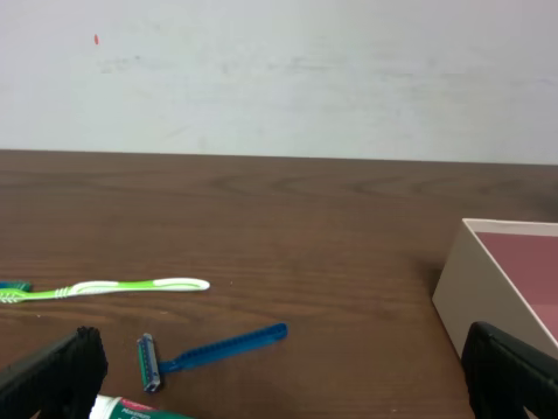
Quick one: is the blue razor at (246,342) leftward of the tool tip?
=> yep
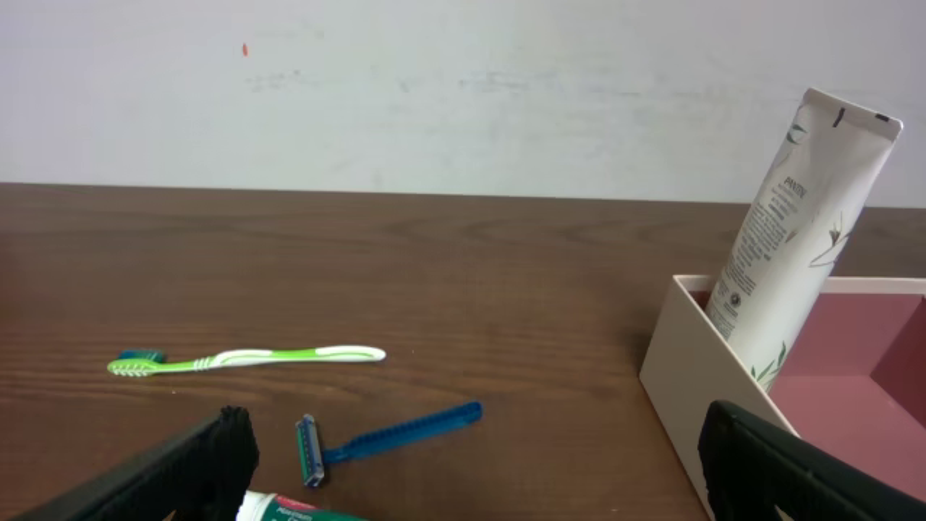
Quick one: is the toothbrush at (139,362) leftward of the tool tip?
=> yep
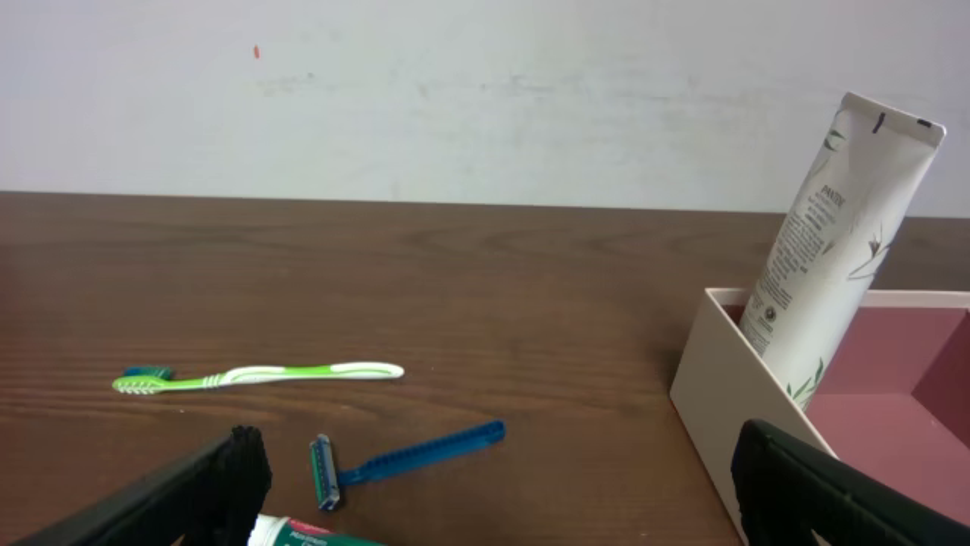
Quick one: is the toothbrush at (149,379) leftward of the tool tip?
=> yep
